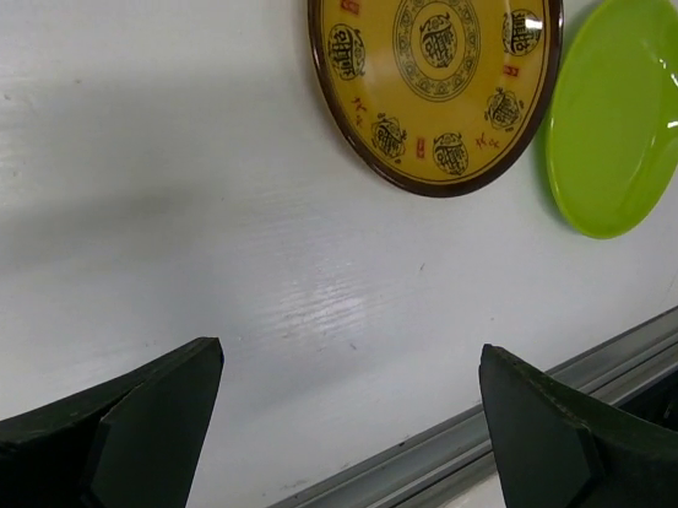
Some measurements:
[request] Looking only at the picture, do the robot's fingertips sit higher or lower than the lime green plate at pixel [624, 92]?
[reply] In the picture, the robot's fingertips appear lower than the lime green plate at pixel [624, 92].
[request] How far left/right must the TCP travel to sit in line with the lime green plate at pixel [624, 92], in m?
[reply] Approximately 0.176 metres right.
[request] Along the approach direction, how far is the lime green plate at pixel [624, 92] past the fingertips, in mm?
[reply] About 227 millimetres.
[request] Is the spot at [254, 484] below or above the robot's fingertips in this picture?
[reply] The spot at [254, 484] appears below the robot's fingertips in the picture.
